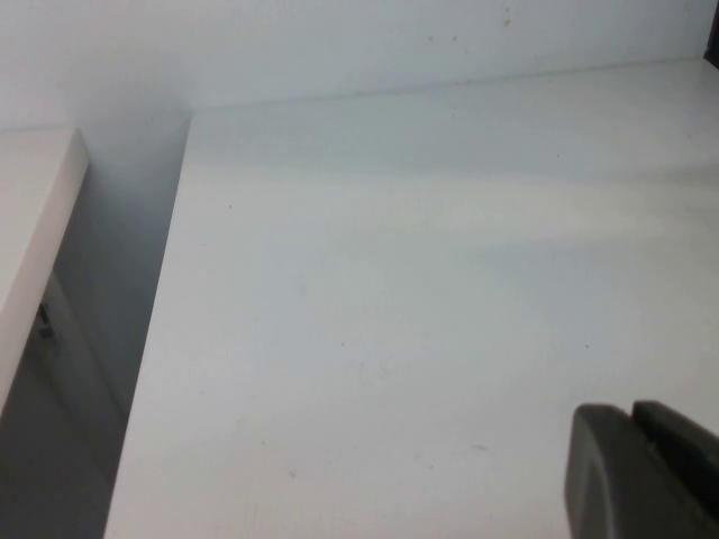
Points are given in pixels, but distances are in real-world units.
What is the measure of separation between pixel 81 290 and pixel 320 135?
0.332m

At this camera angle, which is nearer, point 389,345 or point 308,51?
point 389,345

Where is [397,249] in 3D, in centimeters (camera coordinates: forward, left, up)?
(42.4, -2.6, 1.8)

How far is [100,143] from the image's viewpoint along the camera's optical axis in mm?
606

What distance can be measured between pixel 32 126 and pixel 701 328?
53.8 cm

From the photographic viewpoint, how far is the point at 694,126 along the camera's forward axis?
512 millimetres

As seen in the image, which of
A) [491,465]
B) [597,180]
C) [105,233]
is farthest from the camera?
[105,233]

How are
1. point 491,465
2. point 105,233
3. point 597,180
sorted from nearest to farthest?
point 491,465, point 597,180, point 105,233

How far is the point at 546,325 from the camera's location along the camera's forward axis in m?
0.364

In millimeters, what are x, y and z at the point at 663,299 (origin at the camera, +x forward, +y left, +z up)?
(372, -168, -11)

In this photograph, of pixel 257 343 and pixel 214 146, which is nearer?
pixel 257 343

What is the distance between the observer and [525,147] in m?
0.508

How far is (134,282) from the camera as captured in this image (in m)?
0.711

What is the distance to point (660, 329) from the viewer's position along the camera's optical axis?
1.166 ft

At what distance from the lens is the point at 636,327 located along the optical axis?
35.8 cm

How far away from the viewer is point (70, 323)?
2.229 ft

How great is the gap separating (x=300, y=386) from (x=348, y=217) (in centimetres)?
15.0

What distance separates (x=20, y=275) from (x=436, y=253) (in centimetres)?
27.2

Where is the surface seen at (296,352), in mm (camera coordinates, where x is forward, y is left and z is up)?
(363, 32, -39)

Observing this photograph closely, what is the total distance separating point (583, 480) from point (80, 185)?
1.838ft

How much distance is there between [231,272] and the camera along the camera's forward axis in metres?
0.420

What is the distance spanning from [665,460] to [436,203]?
1.240 ft
